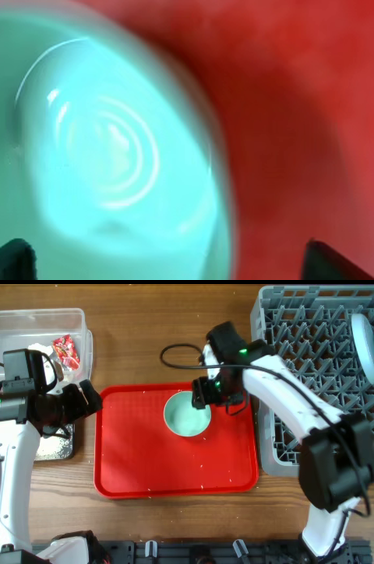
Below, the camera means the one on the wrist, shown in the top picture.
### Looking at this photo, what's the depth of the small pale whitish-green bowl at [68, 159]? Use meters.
Approximately 0.165 m.

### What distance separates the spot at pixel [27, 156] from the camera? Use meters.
Approximately 0.166 m.

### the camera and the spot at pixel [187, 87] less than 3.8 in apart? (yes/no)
No.

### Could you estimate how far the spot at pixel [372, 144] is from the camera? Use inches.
Approximately 5.5 in.

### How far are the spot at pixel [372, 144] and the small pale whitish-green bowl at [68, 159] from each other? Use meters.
Approximately 0.109 m.

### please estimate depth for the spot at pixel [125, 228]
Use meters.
Approximately 0.168 m.

